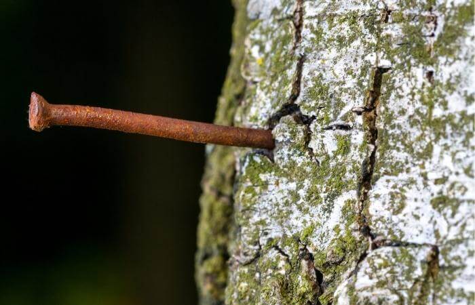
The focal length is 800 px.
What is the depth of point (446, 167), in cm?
15.6
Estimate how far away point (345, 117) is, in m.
0.170
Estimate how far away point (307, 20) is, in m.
0.179
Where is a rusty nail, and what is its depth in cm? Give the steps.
Position in the image: (144, 125)
Endpoints: (30, 110), (273, 141)
Span in the image = √((273 − 30)² + (141 − 110)²) = 245 px
Actual span ≈ 5.2 cm
Depth = focal length × actual span ÷ span in the image = 800 × 5.2 ÷ 245 = 17.0 cm
